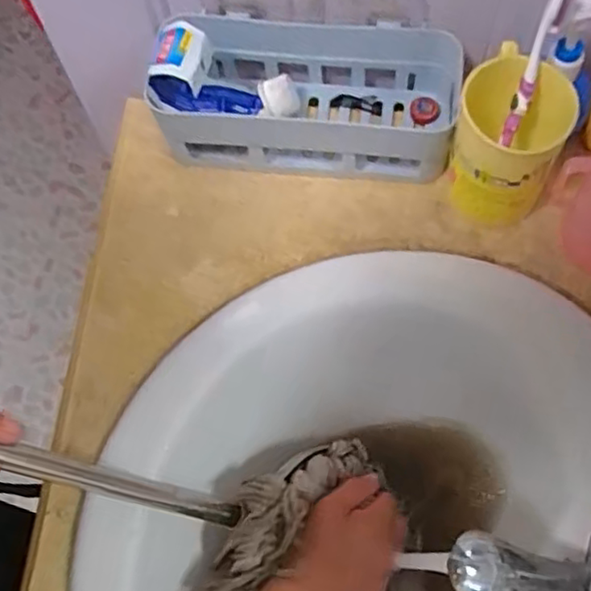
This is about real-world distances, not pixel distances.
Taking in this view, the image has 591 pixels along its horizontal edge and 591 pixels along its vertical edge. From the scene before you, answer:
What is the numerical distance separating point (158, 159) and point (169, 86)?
61 mm

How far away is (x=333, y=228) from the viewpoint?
559mm

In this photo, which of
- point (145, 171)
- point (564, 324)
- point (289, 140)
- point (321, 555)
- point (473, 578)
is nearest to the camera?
point (473, 578)

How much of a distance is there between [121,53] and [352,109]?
203mm

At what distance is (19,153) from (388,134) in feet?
4.099

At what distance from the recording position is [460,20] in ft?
1.973

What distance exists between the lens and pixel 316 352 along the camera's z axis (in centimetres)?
55.9

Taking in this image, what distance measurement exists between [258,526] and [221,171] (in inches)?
12.33

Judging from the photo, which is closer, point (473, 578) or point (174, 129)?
point (473, 578)

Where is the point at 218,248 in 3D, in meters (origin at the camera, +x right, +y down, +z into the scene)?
(-0.062, -0.034, 0.562)

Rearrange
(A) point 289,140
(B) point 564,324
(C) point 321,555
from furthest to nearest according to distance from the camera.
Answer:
1. (A) point 289,140
2. (B) point 564,324
3. (C) point 321,555

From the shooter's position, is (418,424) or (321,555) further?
(418,424)

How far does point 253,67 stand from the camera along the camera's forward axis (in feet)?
2.027

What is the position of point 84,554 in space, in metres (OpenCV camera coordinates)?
(-0.150, 0.189, 0.443)

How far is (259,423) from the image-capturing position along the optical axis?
0.582 metres

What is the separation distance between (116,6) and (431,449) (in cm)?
44.5

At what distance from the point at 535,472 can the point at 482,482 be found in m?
0.046

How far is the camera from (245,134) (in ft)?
1.791

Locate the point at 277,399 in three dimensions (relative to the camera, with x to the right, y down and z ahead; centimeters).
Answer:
(-1.4, 10.0, 57.6)

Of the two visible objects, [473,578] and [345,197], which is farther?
[345,197]

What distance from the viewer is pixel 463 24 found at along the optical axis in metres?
0.603

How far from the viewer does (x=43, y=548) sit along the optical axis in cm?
45.1

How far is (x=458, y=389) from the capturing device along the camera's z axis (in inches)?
20.99
